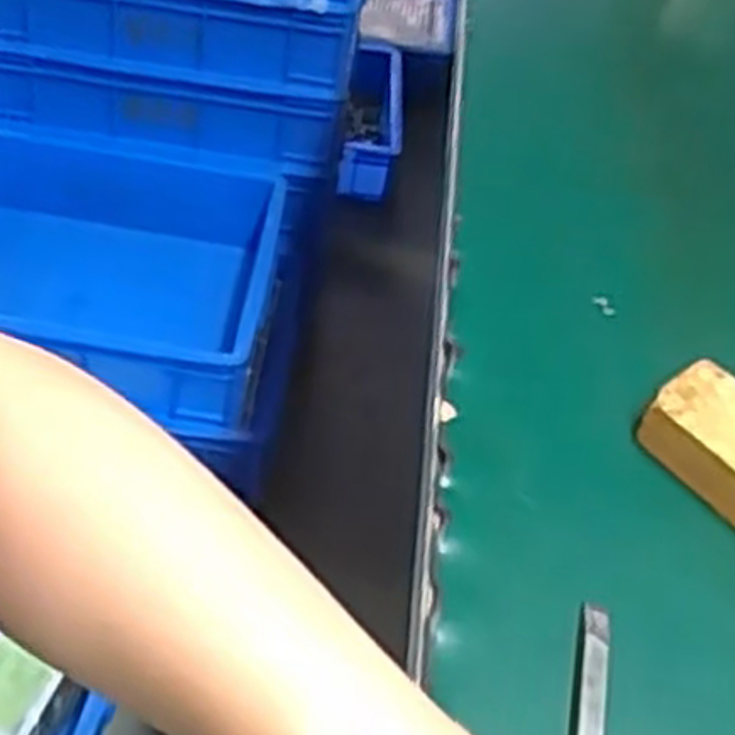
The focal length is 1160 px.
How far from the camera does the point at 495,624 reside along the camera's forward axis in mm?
405

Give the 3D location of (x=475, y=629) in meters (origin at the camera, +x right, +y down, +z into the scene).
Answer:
(0.035, 0.087, 0.399)

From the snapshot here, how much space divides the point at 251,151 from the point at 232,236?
10.4 centimetres

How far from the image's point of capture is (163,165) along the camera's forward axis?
1259 millimetres

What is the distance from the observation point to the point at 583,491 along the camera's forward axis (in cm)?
45.3

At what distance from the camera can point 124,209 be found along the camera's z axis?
128.7cm

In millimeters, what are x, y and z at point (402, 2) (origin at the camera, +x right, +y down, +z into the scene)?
(57, -623, 1941)

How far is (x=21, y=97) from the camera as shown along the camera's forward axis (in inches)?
47.91

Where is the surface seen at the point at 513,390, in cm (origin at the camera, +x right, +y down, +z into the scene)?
(6.4, 0.9, 51.9)

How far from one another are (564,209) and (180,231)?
0.729m

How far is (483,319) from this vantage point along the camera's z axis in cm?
57.4

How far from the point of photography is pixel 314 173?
126.7 cm

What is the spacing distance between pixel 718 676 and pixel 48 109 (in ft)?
3.347

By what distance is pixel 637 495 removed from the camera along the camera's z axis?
451mm

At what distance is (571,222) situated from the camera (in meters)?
0.633

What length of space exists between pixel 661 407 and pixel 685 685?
0.338 feet
